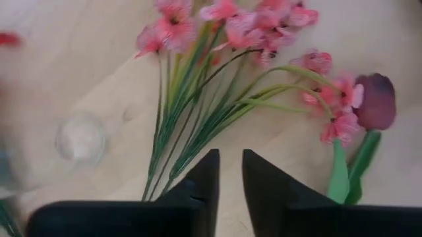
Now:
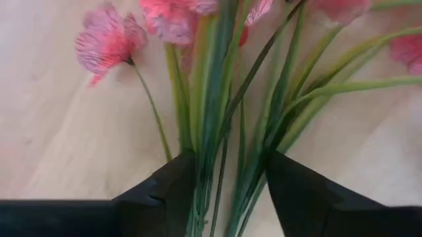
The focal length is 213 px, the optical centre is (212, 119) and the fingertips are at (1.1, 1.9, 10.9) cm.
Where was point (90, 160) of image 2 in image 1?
[120, 96]
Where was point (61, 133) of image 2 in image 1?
[111, 76]
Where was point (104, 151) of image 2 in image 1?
[129, 94]
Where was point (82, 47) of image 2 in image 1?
[138, 37]
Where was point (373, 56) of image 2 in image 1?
[282, 91]
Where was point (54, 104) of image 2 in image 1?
[114, 60]
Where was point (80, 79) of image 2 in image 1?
[132, 52]
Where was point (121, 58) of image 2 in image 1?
[154, 50]
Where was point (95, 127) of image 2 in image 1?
[129, 80]
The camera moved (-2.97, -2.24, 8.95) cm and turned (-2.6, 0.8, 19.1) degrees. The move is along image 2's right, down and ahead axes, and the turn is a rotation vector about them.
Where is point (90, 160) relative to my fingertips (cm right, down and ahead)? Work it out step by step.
In image 1: (120, 96)
Lens distortion: small
With the camera's turn undone = (120, 96) rotated by (2.6, -0.8, -19.1) degrees = (112, 118)
Parallax in y = 118 - 160 = -42 px
Pixels from centre = 118 - 119 = -1 px
Depth = (focal length × move down - pixels from centre × move ahead) / parallax = (213 × (-2.24) - (-1) × 8.95) / (-42) = (-477.12 - (-8.95)) / (-42) = -468.17 / (-42) = 11.1 cm
Right of the camera = (x - centre x) × depth / focal length = (90 - 212) × 11.1 / 213 = -6.4 cm
Down from the camera = (y - centre y) × depth / focal length = (160 - 119) × 11.1 / 213 = 2.1 cm
From the fingertips = (right, down, depth) - fingertips = (-6.4, 2.1, 11.1) - (1.1, 1.9, 10.9) = (-7.5, 0.2, 0.2) cm
Between the fingers? no
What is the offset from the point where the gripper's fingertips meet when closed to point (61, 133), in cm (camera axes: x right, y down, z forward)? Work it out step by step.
In image 1: (111, 76)
Lens distortion: small
With the camera's turn undone = (111, 76) rotated by (2.6, -0.8, -19.1) degrees = (96, 102)
Parallax in x = 96 - 61 = 35 px
Pixels from centre = 96 - 212 = -116 px
Depth = (focal length × move right - pixels from centre × move ahead) / parallax = (213 × (-2.97) - (-116) × 8.95) / 35 = (-632.61 - (-1038.2)) / 35 = 405.59 / 35 = 11.6 cm
Right of the camera = (x - centre x) × depth / focal length = (61 - 212) × 11.6 / 213 = -8.2 cm
Down from the camera = (y - centre y) × depth / focal length = (133 - 119) × 11.6 / 213 = 0.8 cm
From the fingertips = (right, down, depth) - fingertips = (-8.2, 0.8, 11.6) - (1.1, 1.9, 10.9) = (-9.3, -1.1, 0.7) cm
Between the fingers? no
